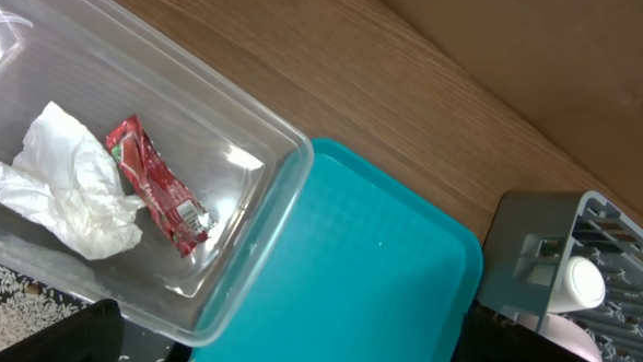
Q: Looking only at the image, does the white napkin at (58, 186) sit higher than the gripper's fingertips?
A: Yes
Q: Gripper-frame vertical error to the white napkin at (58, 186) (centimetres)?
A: Down 4.8 cm
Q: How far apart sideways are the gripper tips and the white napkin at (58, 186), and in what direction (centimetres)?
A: Left 19.2 cm
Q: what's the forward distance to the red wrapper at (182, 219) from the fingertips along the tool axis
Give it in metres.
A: Roughly 0.206 m
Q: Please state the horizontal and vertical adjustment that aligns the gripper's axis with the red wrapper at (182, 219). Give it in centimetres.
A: Left 10.2 cm, down 8.9 cm
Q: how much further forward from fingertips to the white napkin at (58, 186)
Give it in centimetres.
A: Roughly 18.8 cm
